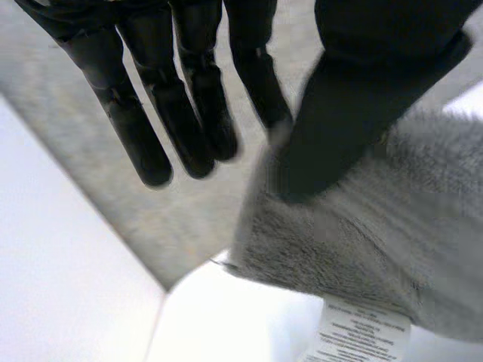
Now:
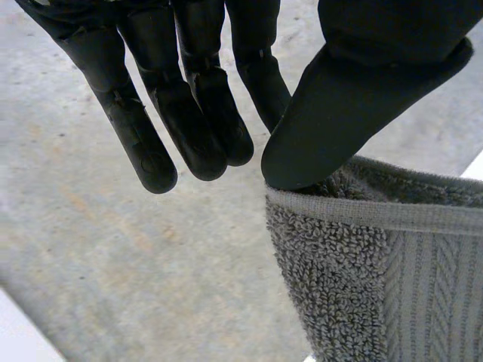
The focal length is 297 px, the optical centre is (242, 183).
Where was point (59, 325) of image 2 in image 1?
[28, 99]
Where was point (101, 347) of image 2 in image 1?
[78, 135]
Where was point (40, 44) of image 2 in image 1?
out of view
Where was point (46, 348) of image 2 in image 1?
[13, 119]
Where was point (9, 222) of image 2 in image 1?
out of view
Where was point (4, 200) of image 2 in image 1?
out of view
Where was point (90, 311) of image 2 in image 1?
[66, 92]
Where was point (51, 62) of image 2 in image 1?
out of view
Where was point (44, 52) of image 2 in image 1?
out of view
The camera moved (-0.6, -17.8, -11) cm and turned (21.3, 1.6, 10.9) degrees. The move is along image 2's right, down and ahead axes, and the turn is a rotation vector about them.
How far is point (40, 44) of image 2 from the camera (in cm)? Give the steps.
Match in image 1: out of view, so can't triangulate
Depth ~ 70.1 cm
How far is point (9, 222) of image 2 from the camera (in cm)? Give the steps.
Match in image 1: out of view, so can't triangulate
Depth ~ 62.9 cm
